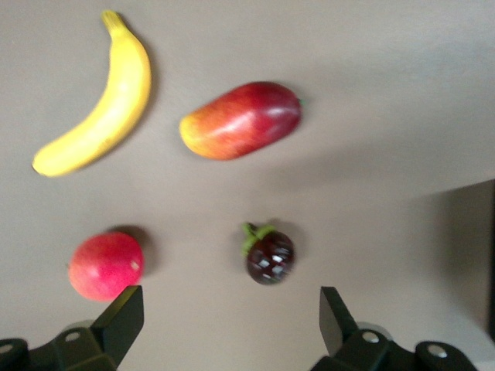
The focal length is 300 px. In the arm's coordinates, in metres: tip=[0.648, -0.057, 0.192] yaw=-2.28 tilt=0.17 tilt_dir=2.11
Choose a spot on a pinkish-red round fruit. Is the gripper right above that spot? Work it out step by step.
Pinkish-red round fruit: at (107, 266)
Spot straight below the gripper: (250, 200)
Offset right in the picture ≈ -0.150 m
Offset up in the picture ≈ -0.054 m
Picture right, in the arm's axes = (cos(yaw), sin(yaw)) = (cos(-2.28), sin(-2.28)) = (-0.651, -0.759)
Picture up, in the arm's axes = (-sin(yaw), cos(yaw)) = (0.759, -0.651)
Move = offset right × picture right + offset up × picture up = -0.150 × (-0.651, -0.759) + (-0.054) × (0.759, -0.651) = (0.057, 0.149) m
Goal = tip + move = (0.648, -0.057) + (0.057, 0.149) = (0.705, 0.092) m
Distance to move = √(0.057² + 0.149²) = 0.160 m
Lined up (within 0.02 m)? 0.160 ≥ 0.02, so no
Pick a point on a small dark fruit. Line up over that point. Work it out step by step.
Small dark fruit: at (269, 257)
Spot straight below the gripper: (250, 200)
Offset right in the picture ≈ 0.022 m
Offset up in the picture ≈ -0.051 m
Picture right, in the arm's axes = (cos(yaw), sin(yaw)) = (cos(-2.28), sin(-2.28)) = (-0.651, -0.759)
Picture up, in the arm's axes = (-sin(yaw), cos(yaw)) = (0.759, -0.651)
Move = offset right × picture right + offset up × picture up = 0.022 × (-0.651, -0.759) + (-0.051) × (0.759, -0.651) = (-0.053, 0.017) m
Goal = tip + move = (0.648, -0.057) + (-0.053, 0.017) = (0.595, -0.040) m
Distance to move = √((-0.053)² + 0.017²) = 0.056 m
Lined up before the move (within 0.02 m)? 0.056 ≥ 0.02, so no
